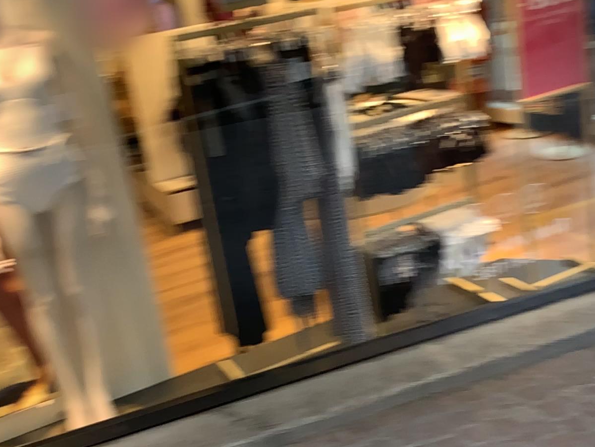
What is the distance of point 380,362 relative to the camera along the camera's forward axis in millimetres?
2880

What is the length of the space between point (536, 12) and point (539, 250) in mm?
1670

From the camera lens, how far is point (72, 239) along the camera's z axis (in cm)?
296

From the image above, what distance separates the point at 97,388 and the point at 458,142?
1.84 m

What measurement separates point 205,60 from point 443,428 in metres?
1.51

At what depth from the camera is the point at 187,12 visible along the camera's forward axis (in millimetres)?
2839

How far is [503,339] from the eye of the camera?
3.03m

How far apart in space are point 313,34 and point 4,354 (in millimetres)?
1731

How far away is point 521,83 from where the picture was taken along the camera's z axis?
341 centimetres

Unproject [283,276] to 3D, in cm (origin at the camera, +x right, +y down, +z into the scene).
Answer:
(-6, 21, 315)

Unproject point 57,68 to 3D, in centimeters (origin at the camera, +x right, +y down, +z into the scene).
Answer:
(-88, -57, 289)

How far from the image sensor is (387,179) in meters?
3.19

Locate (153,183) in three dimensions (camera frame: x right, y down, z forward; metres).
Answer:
(-0.52, -0.14, 2.84)

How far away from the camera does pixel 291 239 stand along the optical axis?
10.2 ft

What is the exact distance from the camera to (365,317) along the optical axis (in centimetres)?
329

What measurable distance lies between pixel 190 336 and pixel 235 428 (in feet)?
6.59

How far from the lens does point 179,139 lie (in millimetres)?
2796

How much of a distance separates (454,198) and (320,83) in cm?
79
